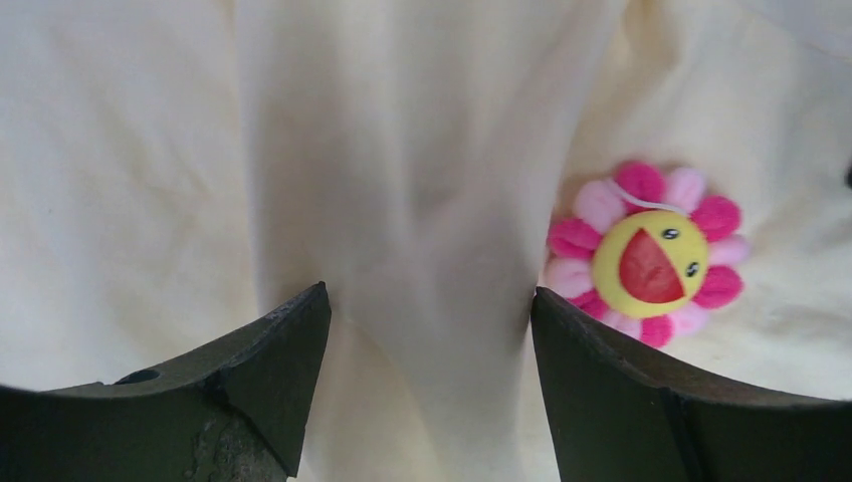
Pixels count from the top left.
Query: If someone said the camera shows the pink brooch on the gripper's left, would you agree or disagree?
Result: Disagree.
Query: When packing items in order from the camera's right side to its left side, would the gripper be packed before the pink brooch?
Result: No.
